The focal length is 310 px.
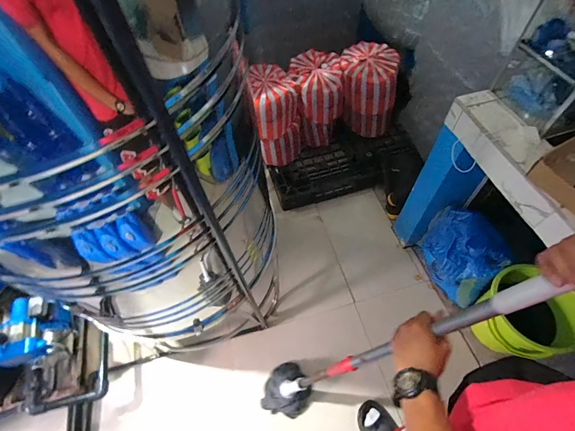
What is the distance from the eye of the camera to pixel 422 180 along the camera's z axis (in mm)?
1354

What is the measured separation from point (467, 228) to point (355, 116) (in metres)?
0.846

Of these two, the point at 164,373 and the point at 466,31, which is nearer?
the point at 466,31

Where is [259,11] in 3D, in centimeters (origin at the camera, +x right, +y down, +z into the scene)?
(-16.7, -124.0, 190.9)

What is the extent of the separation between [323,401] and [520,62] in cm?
132.2

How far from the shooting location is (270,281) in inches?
50.83

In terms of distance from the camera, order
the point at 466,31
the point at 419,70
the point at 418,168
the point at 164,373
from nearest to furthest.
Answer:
the point at 466,31, the point at 164,373, the point at 419,70, the point at 418,168

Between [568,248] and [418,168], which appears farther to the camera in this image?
[418,168]

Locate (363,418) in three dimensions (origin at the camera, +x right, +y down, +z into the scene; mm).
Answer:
(292, 784, 1216)

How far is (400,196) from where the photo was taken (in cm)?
174.2

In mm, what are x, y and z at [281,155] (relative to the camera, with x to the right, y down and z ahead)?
(-30, -328, 1733)

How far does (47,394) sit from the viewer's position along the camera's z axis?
3.934ft

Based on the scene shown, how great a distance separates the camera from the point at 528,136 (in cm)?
88.8

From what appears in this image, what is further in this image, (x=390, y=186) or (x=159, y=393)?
(x=390, y=186)

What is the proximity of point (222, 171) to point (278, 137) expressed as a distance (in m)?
0.849

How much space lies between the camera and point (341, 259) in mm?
1667

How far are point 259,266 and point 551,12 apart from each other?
1.152 meters

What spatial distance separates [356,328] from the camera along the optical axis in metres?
1.453

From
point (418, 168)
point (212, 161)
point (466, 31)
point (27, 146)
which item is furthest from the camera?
point (418, 168)

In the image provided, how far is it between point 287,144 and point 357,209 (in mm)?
531

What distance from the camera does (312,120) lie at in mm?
1719

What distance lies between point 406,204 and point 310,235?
516mm

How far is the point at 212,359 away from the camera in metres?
1.329
